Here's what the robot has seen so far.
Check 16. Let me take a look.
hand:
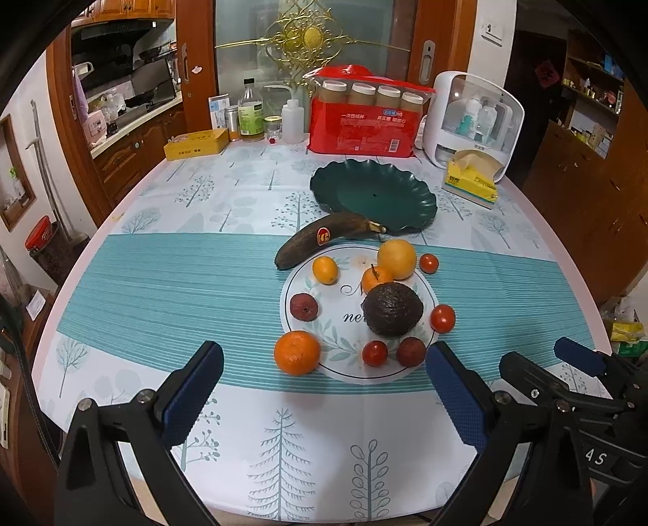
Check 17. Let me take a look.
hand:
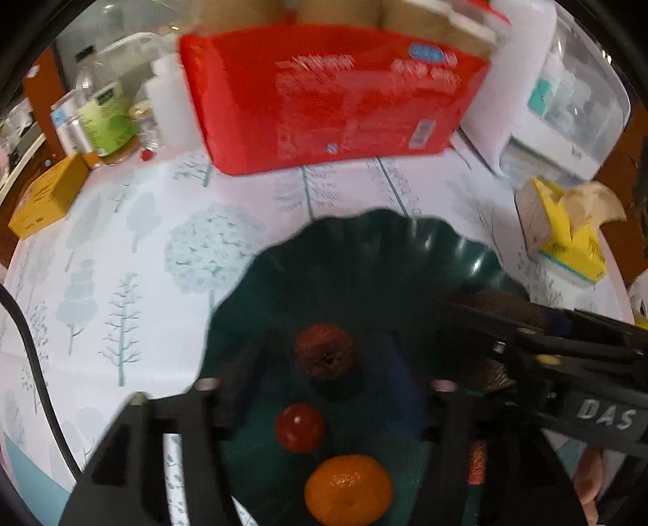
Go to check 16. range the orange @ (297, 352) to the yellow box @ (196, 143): 25.0 in
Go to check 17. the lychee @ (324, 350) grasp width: 1.1 in
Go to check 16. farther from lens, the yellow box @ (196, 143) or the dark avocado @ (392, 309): The yellow box
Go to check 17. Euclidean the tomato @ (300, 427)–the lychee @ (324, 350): 1.7 in
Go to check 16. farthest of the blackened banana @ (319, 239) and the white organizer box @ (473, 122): The white organizer box
